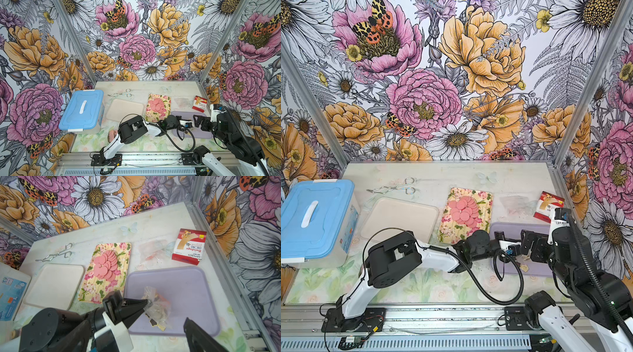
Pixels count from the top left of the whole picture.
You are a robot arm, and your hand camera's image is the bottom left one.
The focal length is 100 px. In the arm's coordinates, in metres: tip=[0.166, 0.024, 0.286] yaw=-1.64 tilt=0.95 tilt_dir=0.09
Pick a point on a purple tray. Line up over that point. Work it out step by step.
Purple tray: at (190, 290)
Where the gripper would land: (156, 323)
Error right in the picture ≈ 0.132 m
Error up in the picture ≈ 0.100 m
Picture right, in the arm's axes = (cos(yaw), sin(yaw)) = (cos(-1.64), sin(-1.64)) = (-0.069, -0.998)
Picture up, in the arm's axes = (-sin(yaw), cos(yaw)) = (0.998, -0.069)
Move = error right × picture right + error up × picture up = 0.132 × (-0.069, -0.998) + 0.100 × (0.998, -0.069) = (0.091, -0.139) m
Target = tip + move = (0.166, 0.024) + (0.091, -0.139) = (0.257, -0.115) m
Length of the move = √(0.091² + (-0.139)²) = 0.166 m
Lined up to begin with (within 0.02 m)? 0.166 ≥ 0.02, so no
